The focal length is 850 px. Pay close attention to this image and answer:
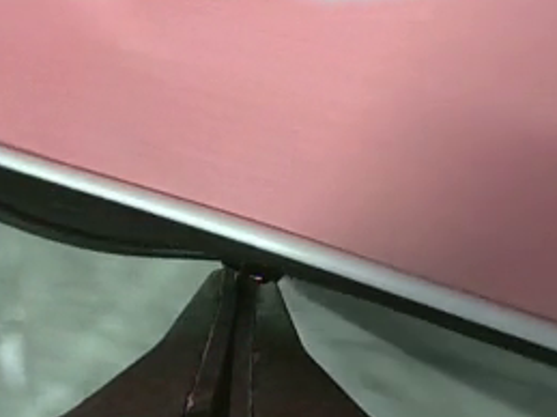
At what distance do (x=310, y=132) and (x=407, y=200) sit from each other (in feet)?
0.064

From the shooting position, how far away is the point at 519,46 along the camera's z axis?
0.376 feet

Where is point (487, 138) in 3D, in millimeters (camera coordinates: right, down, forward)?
(30, -10, 123)

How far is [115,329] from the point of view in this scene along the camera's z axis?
0.649 ft

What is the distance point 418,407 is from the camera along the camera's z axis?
154 mm

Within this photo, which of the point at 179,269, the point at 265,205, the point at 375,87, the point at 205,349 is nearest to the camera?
the point at 205,349

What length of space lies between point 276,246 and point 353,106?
0.032 metres

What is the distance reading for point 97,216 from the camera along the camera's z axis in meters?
0.178

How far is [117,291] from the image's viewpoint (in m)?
0.189

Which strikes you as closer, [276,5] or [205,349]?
[205,349]

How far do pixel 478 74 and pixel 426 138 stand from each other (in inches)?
0.53

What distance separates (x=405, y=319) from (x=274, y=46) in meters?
0.052

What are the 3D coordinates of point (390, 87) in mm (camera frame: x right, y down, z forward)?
(17, -18, 128)

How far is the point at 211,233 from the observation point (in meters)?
0.159

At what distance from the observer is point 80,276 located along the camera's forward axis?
19.4 cm

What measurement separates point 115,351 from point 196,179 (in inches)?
2.56

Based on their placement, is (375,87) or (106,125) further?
(106,125)

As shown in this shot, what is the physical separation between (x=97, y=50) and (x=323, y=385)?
0.090 metres

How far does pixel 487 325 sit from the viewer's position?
0.450 ft

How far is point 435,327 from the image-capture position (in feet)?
0.471

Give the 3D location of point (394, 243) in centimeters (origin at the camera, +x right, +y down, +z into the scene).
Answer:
(1.9, 0.6, 14.0)

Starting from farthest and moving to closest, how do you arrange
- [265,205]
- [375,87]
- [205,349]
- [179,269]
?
[179,269]
[265,205]
[375,87]
[205,349]

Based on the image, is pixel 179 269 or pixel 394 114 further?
pixel 179 269
